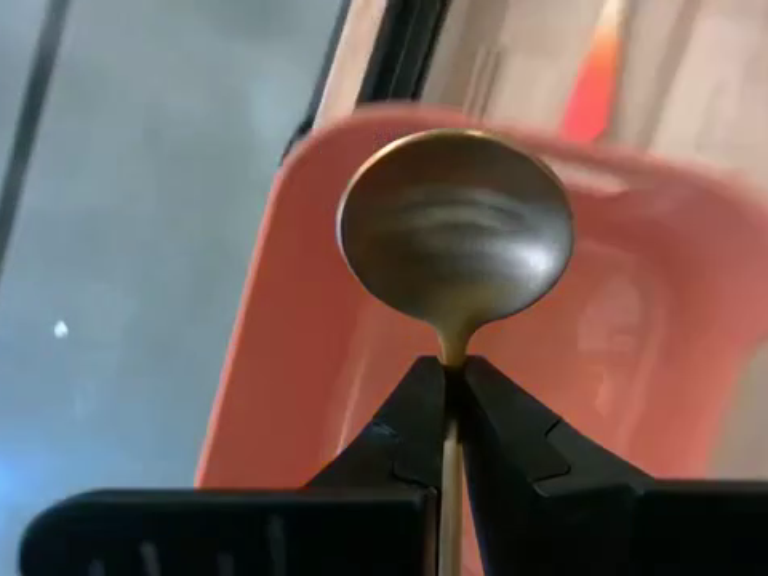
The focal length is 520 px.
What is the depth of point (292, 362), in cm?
16.9
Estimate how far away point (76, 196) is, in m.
1.39
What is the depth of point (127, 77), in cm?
133.6
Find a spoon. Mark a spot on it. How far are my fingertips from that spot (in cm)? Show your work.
Where the fingertips would meet: at (450, 383), depth: about 11.0 cm
Spoon: at (456, 240), depth: about 9.3 cm
Ahead = object depth - fingertip depth = 9.3 - 11.0 = -1.7 cm
Right of the fingertips: about 0.0 cm
Down from the fingertips: about -2.8 cm
Total distance = sqrt(ahead^2 + right^2 + down^2) = sqrt((-1.7)^2 + 0.0^2 + (-2.8)^2) = 3.3 cm
